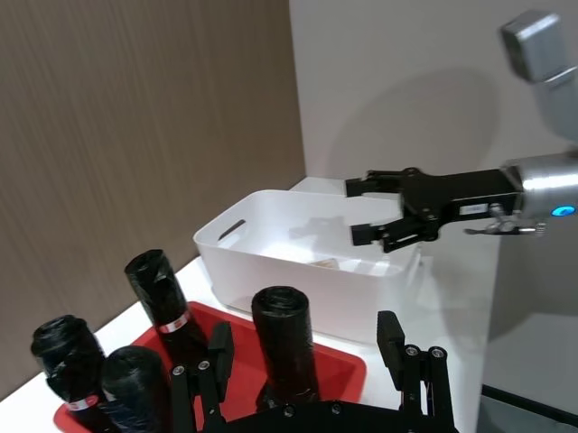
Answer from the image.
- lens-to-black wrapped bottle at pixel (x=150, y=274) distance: 34 cm.
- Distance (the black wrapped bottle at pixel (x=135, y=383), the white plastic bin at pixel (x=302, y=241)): 44 cm.
